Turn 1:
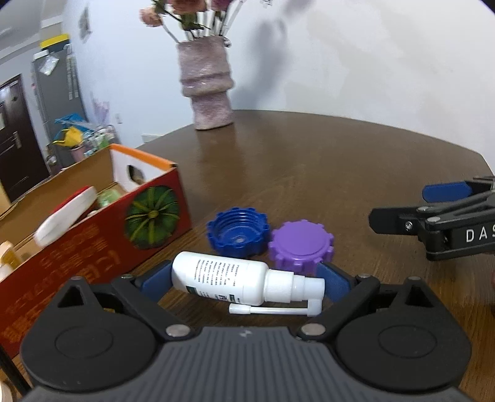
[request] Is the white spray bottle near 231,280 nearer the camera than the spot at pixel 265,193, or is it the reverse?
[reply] I'd say the white spray bottle near 231,280.
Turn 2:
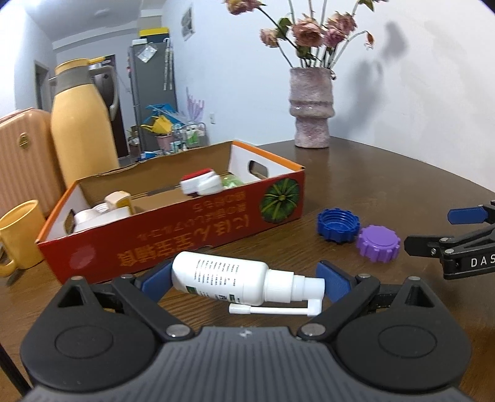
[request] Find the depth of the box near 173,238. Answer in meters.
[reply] Close to 0.230 meters.
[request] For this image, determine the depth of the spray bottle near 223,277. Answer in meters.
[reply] It's 0.126 meters away.
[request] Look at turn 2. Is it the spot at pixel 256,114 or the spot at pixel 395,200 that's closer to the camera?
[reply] the spot at pixel 395,200
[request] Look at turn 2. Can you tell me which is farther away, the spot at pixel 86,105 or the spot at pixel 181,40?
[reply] The spot at pixel 181,40 is the more distant one.
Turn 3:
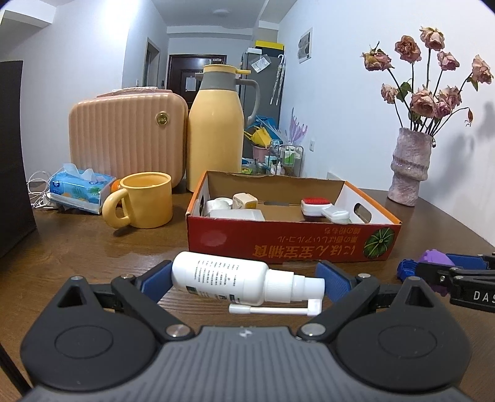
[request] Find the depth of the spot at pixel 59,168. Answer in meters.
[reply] 2.295 meters, roughly.
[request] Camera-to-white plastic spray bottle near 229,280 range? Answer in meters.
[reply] The camera is 0.124 meters from the white plastic spray bottle near 229,280.
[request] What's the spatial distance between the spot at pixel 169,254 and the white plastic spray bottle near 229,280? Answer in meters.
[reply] Somewhere around 0.217 meters.
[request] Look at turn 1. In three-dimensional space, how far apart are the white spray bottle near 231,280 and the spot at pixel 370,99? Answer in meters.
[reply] I get 0.558 meters.
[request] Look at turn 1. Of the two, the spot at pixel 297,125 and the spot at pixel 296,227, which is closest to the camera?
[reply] That would be the spot at pixel 296,227.
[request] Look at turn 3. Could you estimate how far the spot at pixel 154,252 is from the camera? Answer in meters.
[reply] Somewhere near 0.316 meters.
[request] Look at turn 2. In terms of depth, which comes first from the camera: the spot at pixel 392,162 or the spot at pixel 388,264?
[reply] The spot at pixel 388,264, I think.
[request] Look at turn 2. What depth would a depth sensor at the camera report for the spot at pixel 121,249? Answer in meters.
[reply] I'd estimate 0.207 meters.
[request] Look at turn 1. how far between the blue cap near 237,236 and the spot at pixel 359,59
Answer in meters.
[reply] The distance is about 0.527 meters.
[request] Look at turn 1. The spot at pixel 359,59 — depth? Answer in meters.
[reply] It's roughly 0.428 meters from the lens.
